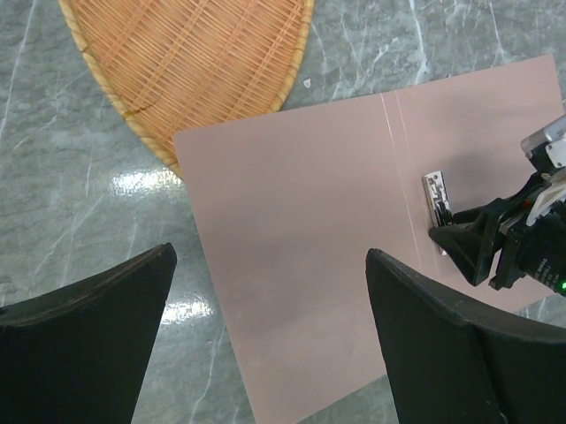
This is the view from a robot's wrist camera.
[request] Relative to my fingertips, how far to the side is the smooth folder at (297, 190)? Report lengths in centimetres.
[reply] right by 2.0 centimetres
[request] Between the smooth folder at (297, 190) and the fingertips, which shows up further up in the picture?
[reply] the smooth folder at (297, 190)
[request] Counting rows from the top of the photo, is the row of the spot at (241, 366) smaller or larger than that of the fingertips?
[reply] larger
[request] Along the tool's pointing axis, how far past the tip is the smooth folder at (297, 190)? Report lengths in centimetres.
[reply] ~15.9 centimetres
